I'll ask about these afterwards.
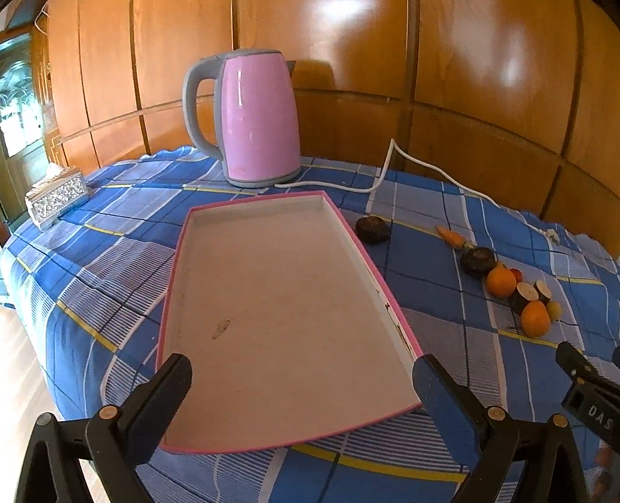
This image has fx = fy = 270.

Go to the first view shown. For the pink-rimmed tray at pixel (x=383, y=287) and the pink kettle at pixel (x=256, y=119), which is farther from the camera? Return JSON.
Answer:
{"answer": "pink kettle"}
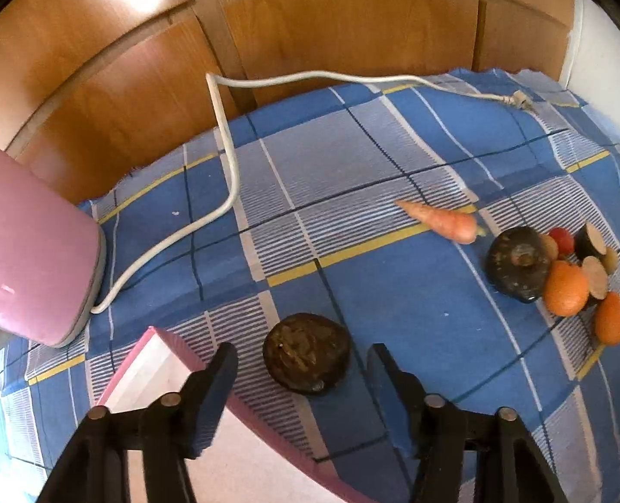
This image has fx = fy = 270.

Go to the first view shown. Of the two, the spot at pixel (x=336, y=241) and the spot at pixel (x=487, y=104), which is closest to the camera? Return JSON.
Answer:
{"answer": "spot at pixel (x=336, y=241)"}
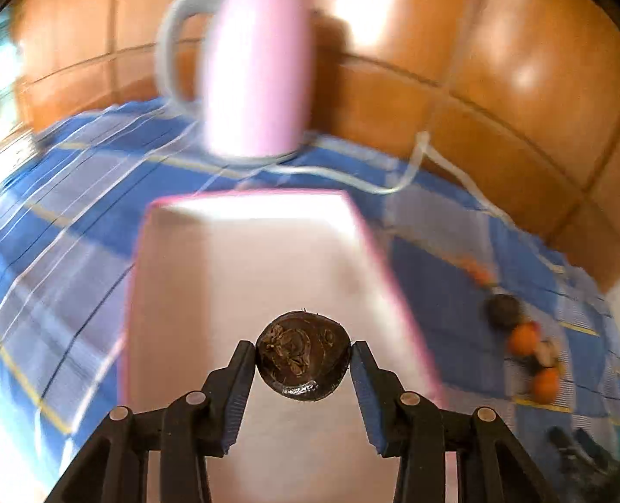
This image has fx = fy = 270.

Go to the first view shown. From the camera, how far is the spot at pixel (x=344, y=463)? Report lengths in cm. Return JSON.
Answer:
{"answer_cm": 13.1}
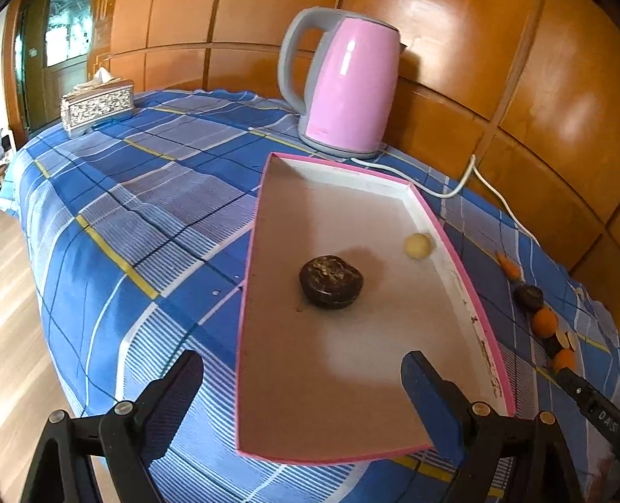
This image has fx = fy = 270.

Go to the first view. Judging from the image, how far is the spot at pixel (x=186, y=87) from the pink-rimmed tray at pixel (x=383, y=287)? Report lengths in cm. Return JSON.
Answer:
{"answer_cm": 40.0}
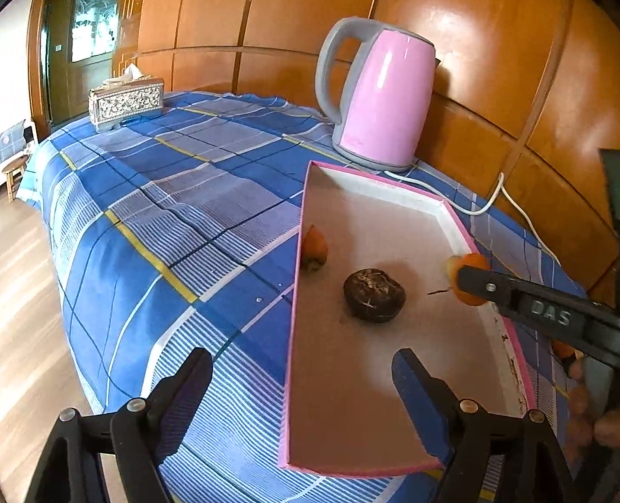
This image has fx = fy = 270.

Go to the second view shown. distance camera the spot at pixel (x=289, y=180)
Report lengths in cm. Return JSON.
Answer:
{"answer_cm": 20.5}
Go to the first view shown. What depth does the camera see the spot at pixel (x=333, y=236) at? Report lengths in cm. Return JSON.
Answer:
{"answer_cm": 32.1}
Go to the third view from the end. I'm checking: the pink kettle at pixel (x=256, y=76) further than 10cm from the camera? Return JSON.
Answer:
{"answer": true}
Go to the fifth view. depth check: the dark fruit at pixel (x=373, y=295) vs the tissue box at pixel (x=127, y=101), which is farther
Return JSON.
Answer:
{"answer": "tissue box"}
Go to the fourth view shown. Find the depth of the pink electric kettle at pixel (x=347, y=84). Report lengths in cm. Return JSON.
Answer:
{"answer_cm": 33.1}
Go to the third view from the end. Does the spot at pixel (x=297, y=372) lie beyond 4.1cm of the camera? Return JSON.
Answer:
{"answer": true}
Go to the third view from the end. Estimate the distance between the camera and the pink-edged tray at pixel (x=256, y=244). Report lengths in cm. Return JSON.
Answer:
{"answer_cm": 23.1}
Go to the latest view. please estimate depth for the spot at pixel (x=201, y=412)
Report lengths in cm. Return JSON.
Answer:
{"answer_cm": 12.8}
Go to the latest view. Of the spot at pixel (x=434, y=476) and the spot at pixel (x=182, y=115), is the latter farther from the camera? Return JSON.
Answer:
{"answer": true}
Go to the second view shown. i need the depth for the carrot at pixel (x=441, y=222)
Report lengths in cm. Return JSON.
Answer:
{"answer_cm": 15.8}
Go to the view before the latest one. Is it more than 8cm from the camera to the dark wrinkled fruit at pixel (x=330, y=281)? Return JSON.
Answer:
{"answer": true}
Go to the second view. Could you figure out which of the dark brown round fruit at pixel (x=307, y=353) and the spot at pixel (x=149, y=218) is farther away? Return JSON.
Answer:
{"answer": "spot at pixel (x=149, y=218)"}
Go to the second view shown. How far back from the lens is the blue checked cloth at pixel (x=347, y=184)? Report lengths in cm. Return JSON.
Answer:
{"answer_cm": 19.5}
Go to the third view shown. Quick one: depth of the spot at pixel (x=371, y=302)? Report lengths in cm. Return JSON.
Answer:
{"answer_cm": 20.9}
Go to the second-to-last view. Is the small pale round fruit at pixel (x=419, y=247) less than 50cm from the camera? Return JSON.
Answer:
{"answer": true}
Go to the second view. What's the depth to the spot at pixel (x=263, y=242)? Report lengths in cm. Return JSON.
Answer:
{"answer_cm": 17.6}
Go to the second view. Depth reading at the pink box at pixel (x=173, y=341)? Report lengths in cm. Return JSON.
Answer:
{"answer_cm": 12.8}
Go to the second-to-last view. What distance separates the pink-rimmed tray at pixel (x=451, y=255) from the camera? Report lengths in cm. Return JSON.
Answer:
{"answer_cm": 23.4}
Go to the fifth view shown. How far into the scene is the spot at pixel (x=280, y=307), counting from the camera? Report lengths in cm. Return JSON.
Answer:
{"answer_cm": 17.6}
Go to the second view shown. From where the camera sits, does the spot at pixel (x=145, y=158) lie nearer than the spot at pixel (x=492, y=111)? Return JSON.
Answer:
{"answer": false}
